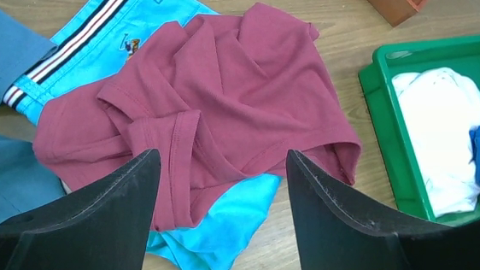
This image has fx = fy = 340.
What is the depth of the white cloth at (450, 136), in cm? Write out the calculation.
Physical size ≈ 20.7 cm
Opposite edges: (431, 69), (473, 210)
Size in the image = sqrt((473 - 431)^2 + (210 - 69)^2) = 147 px
Distance from the camera = focal length * physical size / size in the image = 340 * 20.7 / 147 = 47.9 cm
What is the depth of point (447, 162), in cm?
46.8
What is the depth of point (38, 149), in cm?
27.7
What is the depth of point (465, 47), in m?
0.500
